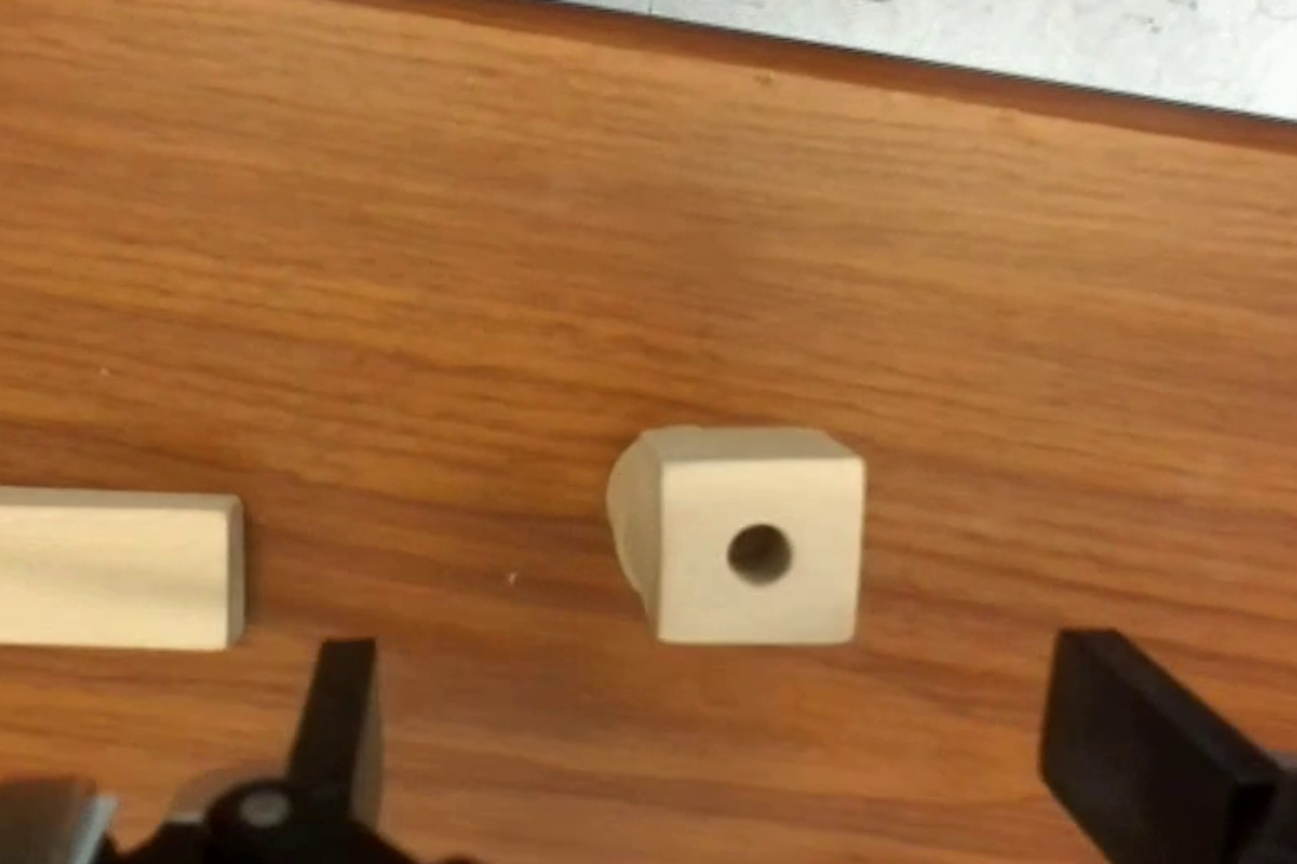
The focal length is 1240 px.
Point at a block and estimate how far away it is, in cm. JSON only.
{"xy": [58, 568], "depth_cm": 23.6}
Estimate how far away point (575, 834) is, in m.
0.270
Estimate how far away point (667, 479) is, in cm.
20.9
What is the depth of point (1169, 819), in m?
0.134
